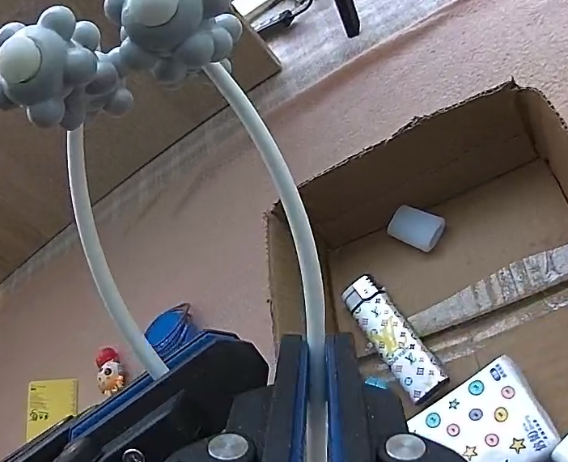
The point at (468, 362) is how far from the camera? Answer in inches. Answer in a sentence. -> The point at (468, 362) lies at roughly 9.5 inches from the camera.
i need the depth for the point at (435, 197)
Answer in inches. Answer in a sentence. -> Relative to the camera, the point at (435, 197) sits at a depth of 11.2 inches.
How far from the camera would you say the point at (10, 404) is? Answer in inches. Answer in a sentence. -> In this image, the depth of the point at (10, 404) is roughly 20.0 inches.
which one is more distant the point at (538, 61) or the point at (18, 208)
Answer in a sentence. -> Looking at the point at (538, 61) and the point at (18, 208), the one further back is the point at (18, 208).
What's the distance between the point at (9, 142) and the point at (435, 197)? Answer in inches. Answer in a sentence. -> The distance from the point at (9, 142) to the point at (435, 197) is 18.1 inches.
what depth is the point at (9, 142) at
Answer in inches. Answer in a sentence. -> The camera's distance to the point at (9, 142) comes out to 19.5 inches.
What's the camera's distance to the point at (143, 147)? Answer in inches. Answer in a sentence. -> Looking through the camera, the point at (143, 147) is about 20.3 inches away.
Find the real distance, not the image one, between the point at (143, 147) and the point at (18, 208). Answer in inches. Answer in a sentence. -> The direct distance between the point at (143, 147) and the point at (18, 208) works out to 7.8 inches.
